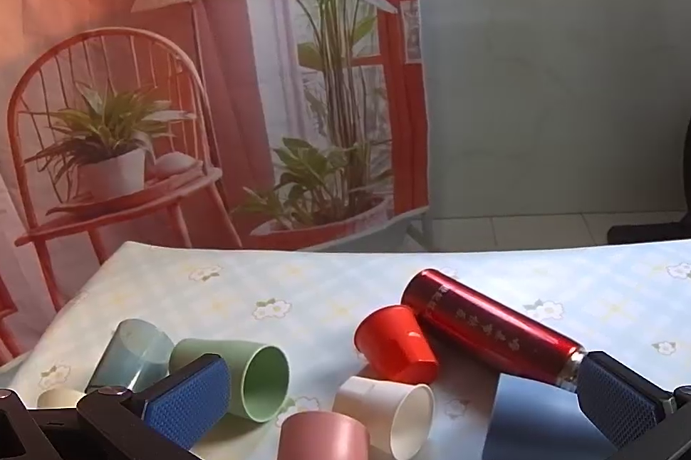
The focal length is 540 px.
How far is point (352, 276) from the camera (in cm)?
64.6
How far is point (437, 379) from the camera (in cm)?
49.3
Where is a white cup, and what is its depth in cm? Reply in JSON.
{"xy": [390, 410], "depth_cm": 39.2}
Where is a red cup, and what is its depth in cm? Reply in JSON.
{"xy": [394, 342], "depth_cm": 46.7}
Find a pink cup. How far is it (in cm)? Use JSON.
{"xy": [320, 454], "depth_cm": 35.5}
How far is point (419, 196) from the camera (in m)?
1.330
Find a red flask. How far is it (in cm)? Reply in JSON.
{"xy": [490, 329], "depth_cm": 46.8}
